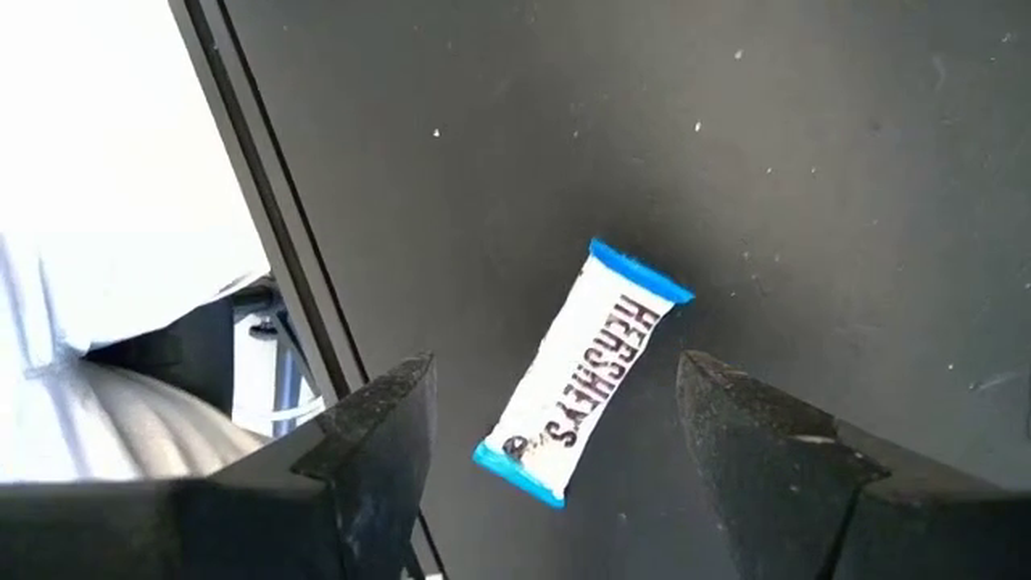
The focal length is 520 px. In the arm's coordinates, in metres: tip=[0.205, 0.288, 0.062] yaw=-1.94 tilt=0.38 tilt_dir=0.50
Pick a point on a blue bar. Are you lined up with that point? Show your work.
Blue bar: pixel (583, 371)
Spot straight below the gripper: (597, 332)
Error right in the picture ≈ -0.004 m
Error up in the picture ≈ -0.011 m
Picture right, in the arm's axes = (cos(yaw), sin(yaw)) = (cos(-1.94), sin(-1.94)) = (-0.361, -0.933)
Picture up, in the arm's axes = (-sin(yaw), cos(yaw)) = (0.933, -0.361)
Move = error right · picture right + error up · picture up = -0.004 · (-0.361, -0.933) + (-0.011) · (0.933, -0.361) = (-0.009, 0.008) m
Target = tip + move = (0.205, 0.288) + (-0.009, 0.008) = (0.196, 0.296) m
Distance to move = √((-0.009)² + 0.008²) = 0.012 m
Lined up (within 0.02 m)? 0.012 < 0.02, so yes
